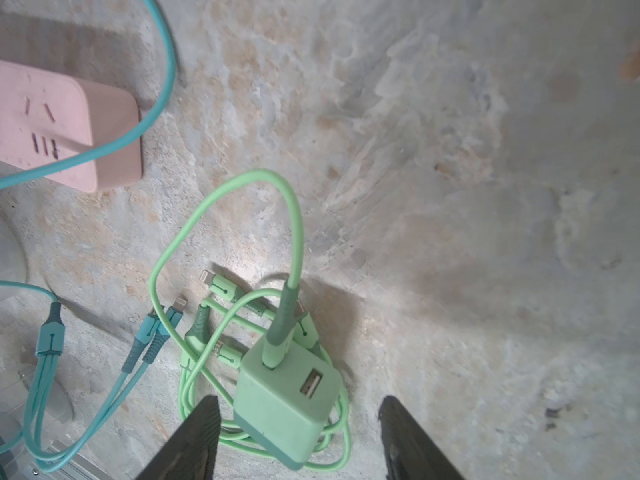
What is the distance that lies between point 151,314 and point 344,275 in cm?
12.6

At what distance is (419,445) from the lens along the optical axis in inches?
2.73

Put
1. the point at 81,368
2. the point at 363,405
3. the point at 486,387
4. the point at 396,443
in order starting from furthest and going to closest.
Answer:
the point at 81,368
the point at 363,405
the point at 486,387
the point at 396,443

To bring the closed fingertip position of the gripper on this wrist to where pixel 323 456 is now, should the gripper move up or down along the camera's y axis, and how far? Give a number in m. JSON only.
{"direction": "down", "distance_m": 0.070}

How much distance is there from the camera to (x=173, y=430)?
20.2 cm

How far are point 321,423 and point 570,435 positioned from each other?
0.104 m

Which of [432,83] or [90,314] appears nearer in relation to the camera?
[432,83]

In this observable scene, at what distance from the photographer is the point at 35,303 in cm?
21.3

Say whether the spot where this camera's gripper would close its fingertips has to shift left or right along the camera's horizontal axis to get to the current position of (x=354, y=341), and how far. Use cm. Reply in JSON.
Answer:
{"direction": "right", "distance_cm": 2.4}

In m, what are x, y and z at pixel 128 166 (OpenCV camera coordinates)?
(-0.098, -0.035, 0.131)

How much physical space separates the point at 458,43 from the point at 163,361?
229mm

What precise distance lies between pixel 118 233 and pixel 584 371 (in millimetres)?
238

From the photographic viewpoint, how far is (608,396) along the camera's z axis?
108mm

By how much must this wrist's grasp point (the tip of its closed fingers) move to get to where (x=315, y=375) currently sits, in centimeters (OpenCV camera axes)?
(0.5, -0.1, 2.1)

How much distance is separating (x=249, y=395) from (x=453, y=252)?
0.321 ft

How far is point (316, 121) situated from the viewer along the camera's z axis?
11.0cm

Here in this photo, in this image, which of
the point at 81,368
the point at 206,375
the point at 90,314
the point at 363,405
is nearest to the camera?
the point at 363,405

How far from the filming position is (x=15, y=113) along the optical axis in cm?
11.8

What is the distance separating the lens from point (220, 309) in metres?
0.149

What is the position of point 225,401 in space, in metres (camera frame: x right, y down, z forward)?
(-0.062, 0.098, 0.166)

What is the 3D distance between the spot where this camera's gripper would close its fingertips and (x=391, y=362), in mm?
56

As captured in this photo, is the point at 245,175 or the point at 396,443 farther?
the point at 245,175

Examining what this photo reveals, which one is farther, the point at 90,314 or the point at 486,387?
the point at 90,314

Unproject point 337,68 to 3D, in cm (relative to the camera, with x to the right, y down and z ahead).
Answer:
(0.6, -5.9, 10.3)

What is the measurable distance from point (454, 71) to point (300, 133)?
0.056m

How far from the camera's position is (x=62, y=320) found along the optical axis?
0.208 metres

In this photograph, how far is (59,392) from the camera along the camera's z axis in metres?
0.239
